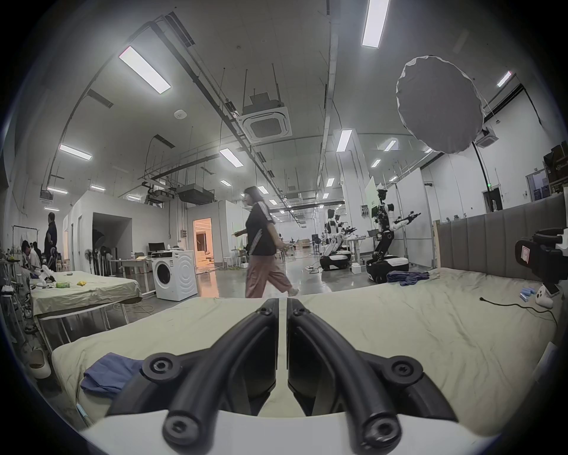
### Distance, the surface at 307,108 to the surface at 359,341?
6.44 m.

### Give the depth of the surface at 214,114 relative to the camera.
4.52 m.

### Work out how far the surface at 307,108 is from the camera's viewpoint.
4.91 m.

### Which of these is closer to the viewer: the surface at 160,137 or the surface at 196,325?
The surface at 196,325.

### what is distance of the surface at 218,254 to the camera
7.25 m.

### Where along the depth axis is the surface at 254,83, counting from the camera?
3.71 m.

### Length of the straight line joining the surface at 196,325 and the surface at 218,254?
7.13 m.

